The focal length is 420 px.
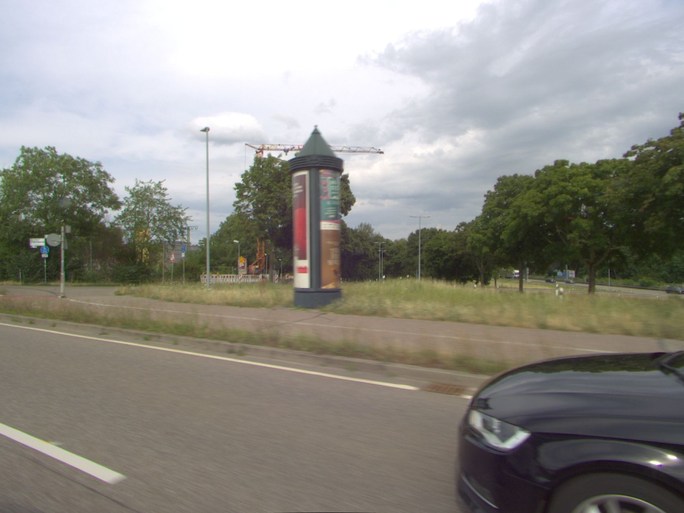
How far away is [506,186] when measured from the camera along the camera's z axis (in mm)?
50454

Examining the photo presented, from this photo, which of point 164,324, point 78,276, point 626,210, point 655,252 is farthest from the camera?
point 655,252

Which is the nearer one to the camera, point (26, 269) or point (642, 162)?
point (642, 162)

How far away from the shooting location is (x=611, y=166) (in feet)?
116

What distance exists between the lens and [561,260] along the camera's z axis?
139 feet

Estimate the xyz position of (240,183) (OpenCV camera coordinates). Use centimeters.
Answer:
(-939, -645, 3830)

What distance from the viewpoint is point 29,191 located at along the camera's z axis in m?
30.7

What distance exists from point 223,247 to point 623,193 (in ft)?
207

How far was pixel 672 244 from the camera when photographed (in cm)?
3198

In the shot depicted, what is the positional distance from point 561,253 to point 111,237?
134 ft

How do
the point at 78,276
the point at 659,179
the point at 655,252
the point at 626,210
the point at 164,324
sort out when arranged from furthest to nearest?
the point at 655,252 → the point at 78,276 → the point at 626,210 → the point at 659,179 → the point at 164,324

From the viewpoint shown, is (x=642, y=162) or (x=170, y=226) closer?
(x=642, y=162)

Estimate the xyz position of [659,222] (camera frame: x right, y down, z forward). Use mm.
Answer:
(19516, -2020, 26769)

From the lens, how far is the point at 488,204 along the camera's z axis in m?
51.0

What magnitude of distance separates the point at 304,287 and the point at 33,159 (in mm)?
29411

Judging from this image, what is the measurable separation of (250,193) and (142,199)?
31.2 feet

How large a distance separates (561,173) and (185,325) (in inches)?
1426

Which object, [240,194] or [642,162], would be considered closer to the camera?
[642,162]

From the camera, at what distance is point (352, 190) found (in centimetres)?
4664

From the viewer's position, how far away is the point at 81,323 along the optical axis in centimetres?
984

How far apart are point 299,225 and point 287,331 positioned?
5.82 meters

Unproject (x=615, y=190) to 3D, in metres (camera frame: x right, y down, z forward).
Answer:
(22.35, -5.14, 35.47)

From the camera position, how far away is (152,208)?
36.5 metres
